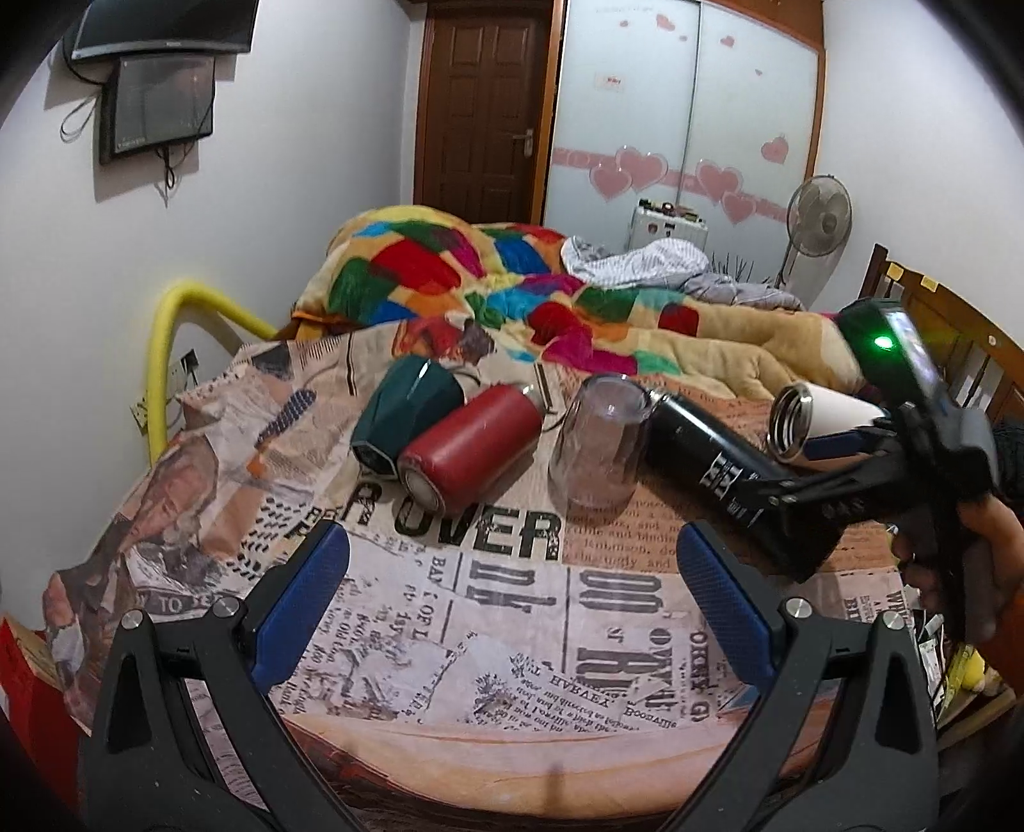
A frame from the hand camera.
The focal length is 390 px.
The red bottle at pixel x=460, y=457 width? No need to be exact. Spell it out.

Six centimetres

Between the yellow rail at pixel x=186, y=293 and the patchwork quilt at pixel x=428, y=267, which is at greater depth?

The yellow rail

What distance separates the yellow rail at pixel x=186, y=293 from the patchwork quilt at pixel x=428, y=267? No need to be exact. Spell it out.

Eighty-six centimetres

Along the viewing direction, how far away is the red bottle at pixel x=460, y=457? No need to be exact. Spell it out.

Twenty-six centimetres

